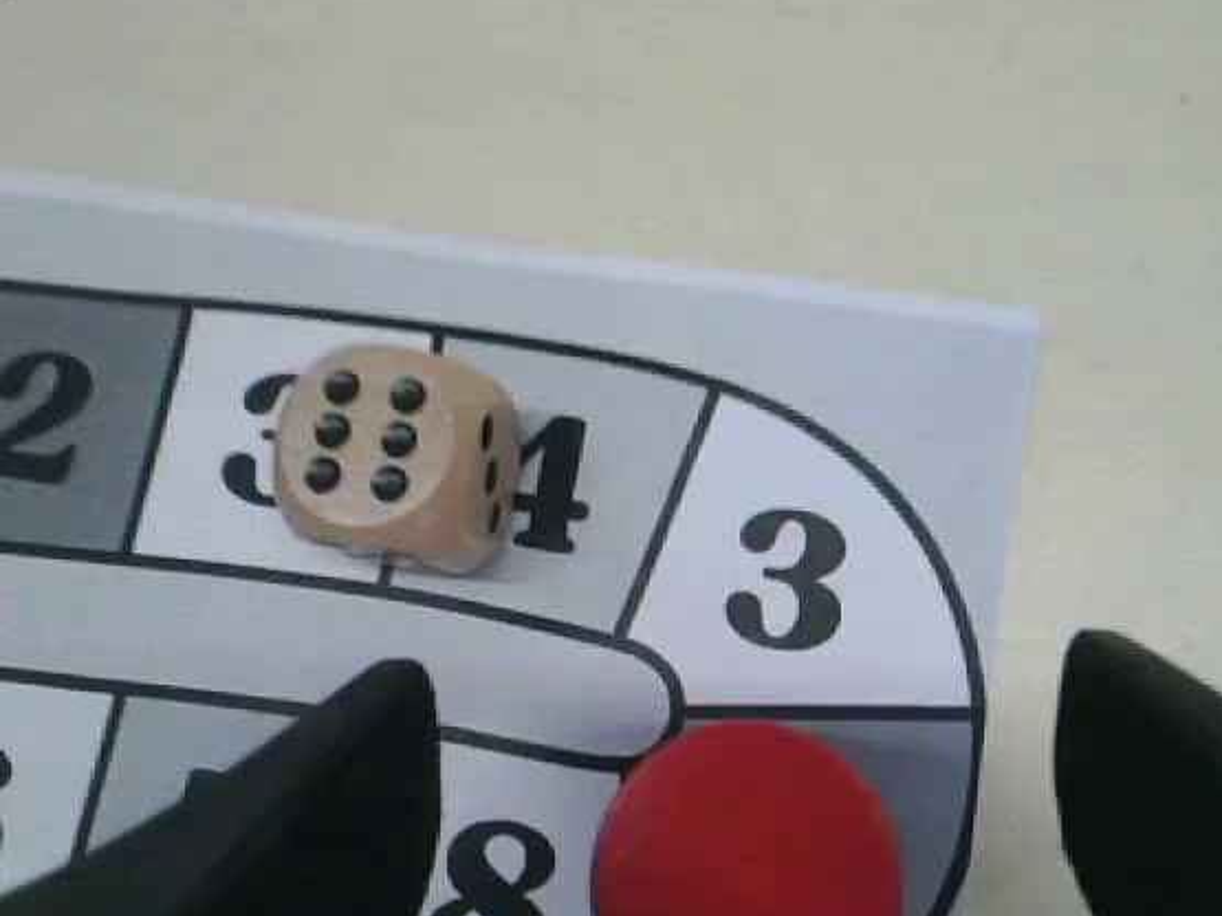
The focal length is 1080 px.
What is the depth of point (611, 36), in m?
0.201
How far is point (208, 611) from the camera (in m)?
0.185
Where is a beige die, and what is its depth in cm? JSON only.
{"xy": [399, 439], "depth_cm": 15.5}
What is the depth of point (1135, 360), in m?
0.182
